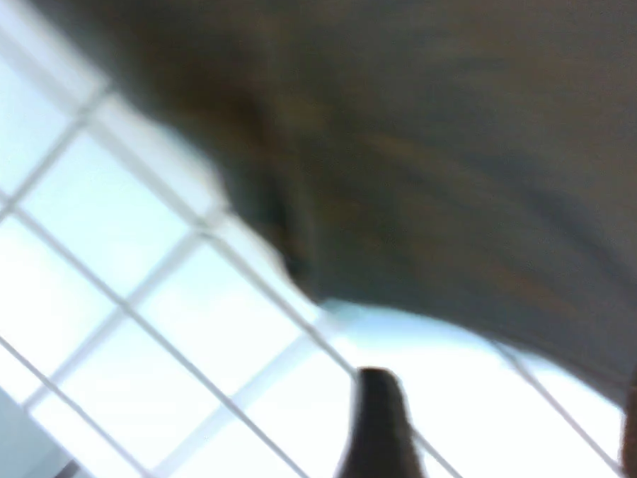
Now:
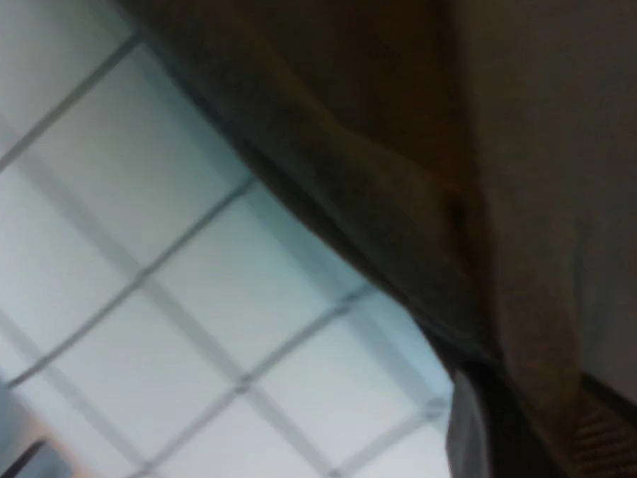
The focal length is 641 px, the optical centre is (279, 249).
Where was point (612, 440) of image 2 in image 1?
on the gripper
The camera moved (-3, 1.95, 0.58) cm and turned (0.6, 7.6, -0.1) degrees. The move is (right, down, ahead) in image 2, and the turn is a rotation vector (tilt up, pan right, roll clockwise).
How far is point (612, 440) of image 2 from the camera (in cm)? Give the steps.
In image 1: it moves with the camera, so can't triangulate
Estimated depth ~ 8.6 cm
